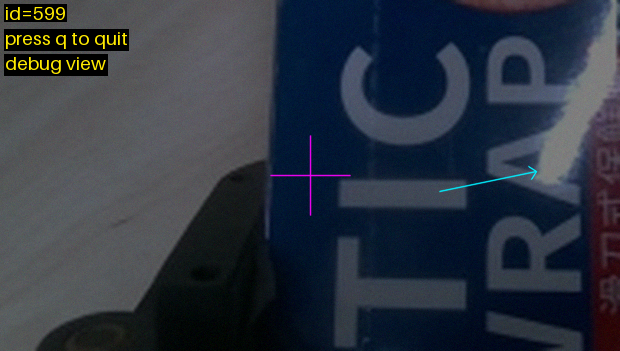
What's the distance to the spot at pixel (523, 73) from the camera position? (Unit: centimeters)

The spot at pixel (523, 73) lies at roughly 8.2 cm from the camera.

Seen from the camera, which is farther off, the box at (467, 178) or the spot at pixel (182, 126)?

For the box at (467, 178) versus the spot at pixel (182, 126), the deeper object is the spot at pixel (182, 126).

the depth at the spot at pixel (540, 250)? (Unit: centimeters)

The depth of the spot at pixel (540, 250) is 7.8 cm.

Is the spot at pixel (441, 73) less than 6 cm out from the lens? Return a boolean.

false

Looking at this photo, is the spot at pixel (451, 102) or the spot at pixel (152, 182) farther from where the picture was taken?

For the spot at pixel (451, 102) versus the spot at pixel (152, 182), the deeper object is the spot at pixel (152, 182).

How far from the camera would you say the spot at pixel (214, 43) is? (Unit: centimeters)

The depth of the spot at pixel (214, 43) is 17.1 cm.

